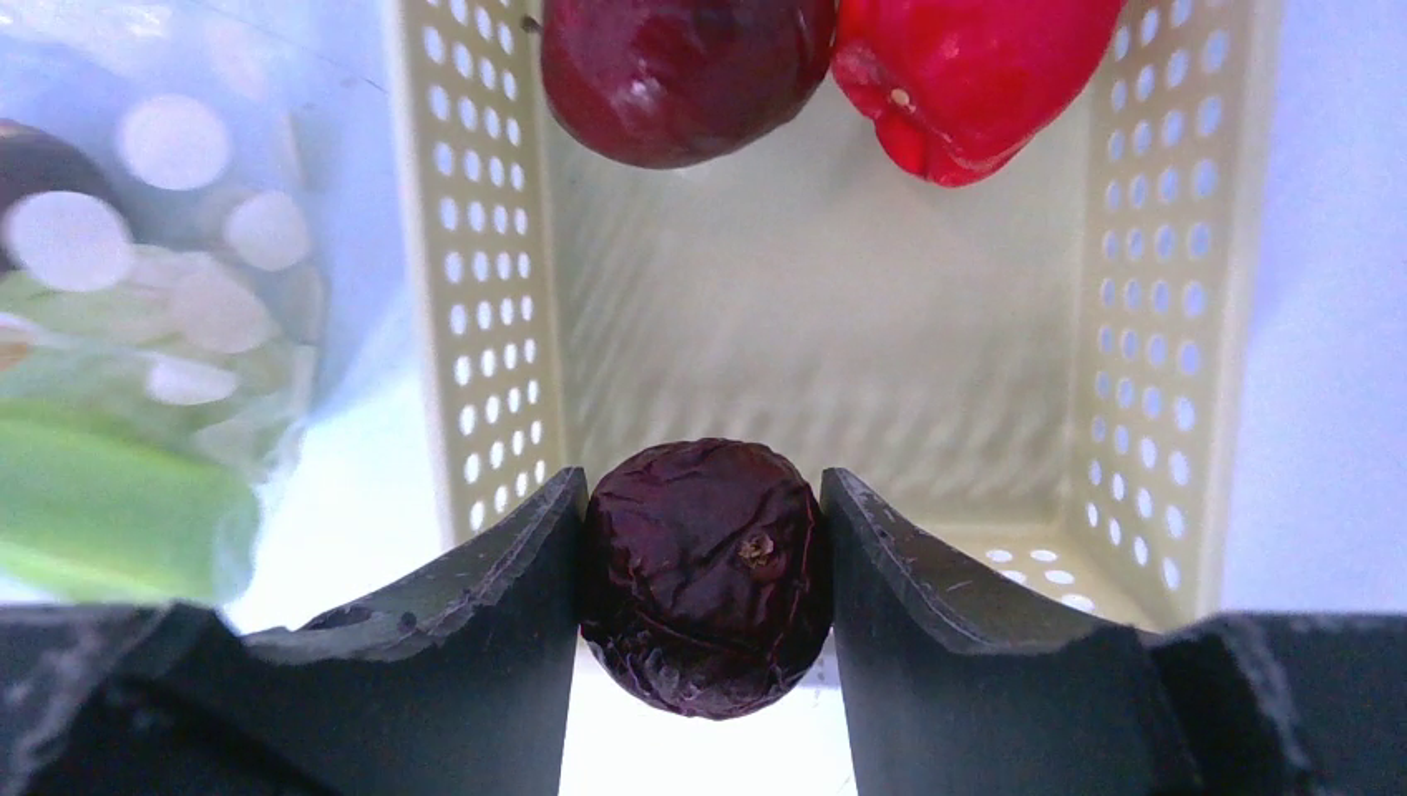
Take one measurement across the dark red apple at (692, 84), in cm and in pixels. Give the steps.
Real size ≈ 7.8 cm
Opposite edges: (545, 84), (818, 84)
Apparent size = 818 - 545 = 273 px
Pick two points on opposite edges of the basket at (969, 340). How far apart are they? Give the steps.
Real size ≈ 20.8 cm
Opposite edges: (420, 314), (1248, 314)
Apparent size = 1248 - 420 = 828 px
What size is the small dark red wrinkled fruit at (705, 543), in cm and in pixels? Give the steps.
Real size ≈ 4.6 cm
Opposite edges: (705, 440), (705, 717)
Apparent size = 717 - 440 = 277 px
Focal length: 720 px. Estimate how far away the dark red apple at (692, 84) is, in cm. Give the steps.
Distance = focal length · real size / apparent size = 720 · 7.8 / 273 = 20.6 cm
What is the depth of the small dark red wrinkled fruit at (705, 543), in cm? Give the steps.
Distance = focal length · real size / apparent size = 720 · 4.6 / 277 = 12.0 cm
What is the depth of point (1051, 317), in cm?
24.8
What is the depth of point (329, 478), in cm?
29.8
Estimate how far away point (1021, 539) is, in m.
0.256
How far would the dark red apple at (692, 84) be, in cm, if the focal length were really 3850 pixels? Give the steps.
Distance = focal length · real size / apparent size = 3850 · 7.8 / 273 = 110.0 cm
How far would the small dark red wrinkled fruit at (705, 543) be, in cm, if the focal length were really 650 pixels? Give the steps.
Distance = focal length · real size / apparent size = 650 · 4.6 / 277 = 10.8 cm
